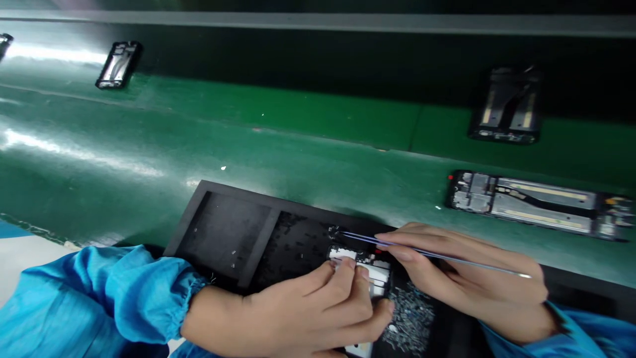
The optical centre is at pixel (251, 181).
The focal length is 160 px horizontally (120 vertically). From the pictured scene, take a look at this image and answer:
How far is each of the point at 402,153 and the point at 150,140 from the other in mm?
442

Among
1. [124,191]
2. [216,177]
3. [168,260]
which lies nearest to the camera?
[168,260]

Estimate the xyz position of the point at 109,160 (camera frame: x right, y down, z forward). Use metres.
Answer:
(-0.294, -0.058, 0.327)

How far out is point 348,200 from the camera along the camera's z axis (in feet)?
0.785

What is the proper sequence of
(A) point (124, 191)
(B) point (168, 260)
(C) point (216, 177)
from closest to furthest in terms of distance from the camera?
(B) point (168, 260) < (C) point (216, 177) < (A) point (124, 191)

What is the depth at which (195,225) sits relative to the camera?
258 mm

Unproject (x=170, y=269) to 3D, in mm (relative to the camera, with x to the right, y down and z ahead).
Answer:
(-104, 147, 199)

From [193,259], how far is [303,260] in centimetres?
16.6

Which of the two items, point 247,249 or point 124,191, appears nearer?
point 247,249

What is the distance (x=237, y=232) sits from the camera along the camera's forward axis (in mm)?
244

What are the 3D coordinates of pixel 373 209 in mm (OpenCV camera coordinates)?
(178, 54, 232)

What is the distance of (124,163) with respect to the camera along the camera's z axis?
1.042 ft

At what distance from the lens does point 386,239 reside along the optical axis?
0.499ft

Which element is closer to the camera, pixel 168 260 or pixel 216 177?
pixel 168 260

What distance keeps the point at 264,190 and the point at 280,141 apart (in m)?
0.116

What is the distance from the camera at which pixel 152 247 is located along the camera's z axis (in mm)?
272

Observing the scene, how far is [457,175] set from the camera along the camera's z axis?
223 millimetres

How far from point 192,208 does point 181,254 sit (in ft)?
0.337

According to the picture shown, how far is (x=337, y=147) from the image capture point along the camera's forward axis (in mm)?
258

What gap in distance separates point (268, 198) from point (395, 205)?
18.6 centimetres

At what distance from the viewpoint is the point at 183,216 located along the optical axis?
24.2cm

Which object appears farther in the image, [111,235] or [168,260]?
[111,235]

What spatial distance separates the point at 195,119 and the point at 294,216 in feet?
0.995
